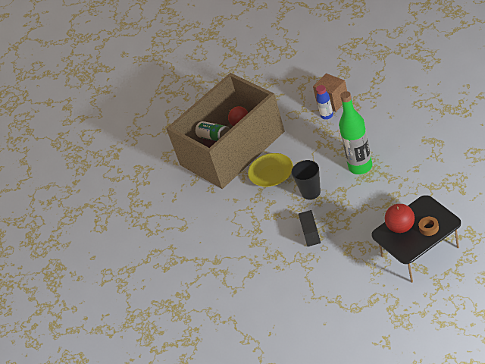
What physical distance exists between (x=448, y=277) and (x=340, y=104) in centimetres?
80.2

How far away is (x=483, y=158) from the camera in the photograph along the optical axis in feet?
10.729

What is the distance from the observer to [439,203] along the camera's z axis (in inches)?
120.04

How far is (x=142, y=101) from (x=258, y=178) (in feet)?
2.047

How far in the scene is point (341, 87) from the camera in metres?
3.527

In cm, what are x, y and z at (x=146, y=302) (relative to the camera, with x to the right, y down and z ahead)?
(-28.2, 35.3, 318.2)

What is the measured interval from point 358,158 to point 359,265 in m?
0.365

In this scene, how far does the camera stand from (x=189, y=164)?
3488 mm

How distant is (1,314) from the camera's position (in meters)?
3.277

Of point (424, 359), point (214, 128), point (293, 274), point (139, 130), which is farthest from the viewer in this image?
point (139, 130)

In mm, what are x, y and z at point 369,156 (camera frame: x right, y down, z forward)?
(388, -78, 3313)

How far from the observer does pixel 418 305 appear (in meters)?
2.959

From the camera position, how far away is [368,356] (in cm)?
288.2

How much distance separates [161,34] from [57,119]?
524 mm

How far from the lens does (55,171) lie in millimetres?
3665

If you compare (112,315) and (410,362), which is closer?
(410,362)

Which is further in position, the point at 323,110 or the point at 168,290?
the point at 323,110
